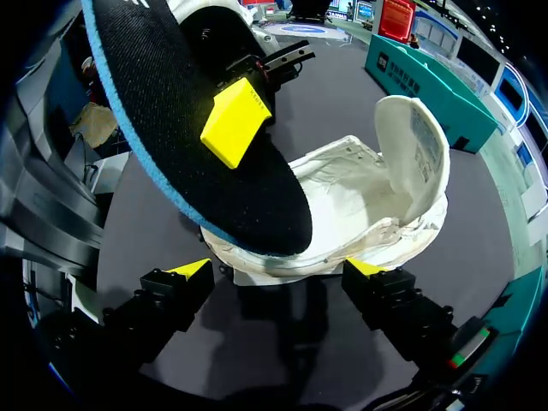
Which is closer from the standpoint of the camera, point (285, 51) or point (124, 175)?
point (285, 51)

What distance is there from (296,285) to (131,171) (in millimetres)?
341

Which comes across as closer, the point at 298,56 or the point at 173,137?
the point at 173,137

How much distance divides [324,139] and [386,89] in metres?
0.315

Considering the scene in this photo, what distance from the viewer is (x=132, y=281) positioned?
173mm

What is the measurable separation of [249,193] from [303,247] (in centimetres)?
5.7

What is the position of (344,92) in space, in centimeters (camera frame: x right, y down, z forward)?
(15.7, -24.6, 35.5)

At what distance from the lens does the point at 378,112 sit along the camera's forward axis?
0.098m

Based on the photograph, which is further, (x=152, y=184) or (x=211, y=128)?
(x=152, y=184)

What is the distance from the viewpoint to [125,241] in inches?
7.85

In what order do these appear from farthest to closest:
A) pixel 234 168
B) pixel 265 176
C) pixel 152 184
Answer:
pixel 152 184
pixel 265 176
pixel 234 168

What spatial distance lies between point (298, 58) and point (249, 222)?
126 mm

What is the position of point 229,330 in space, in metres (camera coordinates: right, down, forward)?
(-0.053, 0.146, 0.155)

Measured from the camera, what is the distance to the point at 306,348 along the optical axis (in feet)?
0.470

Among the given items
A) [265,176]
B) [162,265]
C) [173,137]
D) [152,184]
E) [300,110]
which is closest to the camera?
[173,137]

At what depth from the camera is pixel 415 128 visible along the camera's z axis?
0.076 meters

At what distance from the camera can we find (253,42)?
11.2cm

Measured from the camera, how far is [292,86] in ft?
1.186

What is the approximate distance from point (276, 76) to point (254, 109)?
0.235 feet

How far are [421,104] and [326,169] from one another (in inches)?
3.61

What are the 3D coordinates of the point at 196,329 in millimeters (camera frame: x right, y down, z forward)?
(-93, 152, 152)

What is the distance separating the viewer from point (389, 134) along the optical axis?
0.103 m

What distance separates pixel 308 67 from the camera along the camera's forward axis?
42.5cm
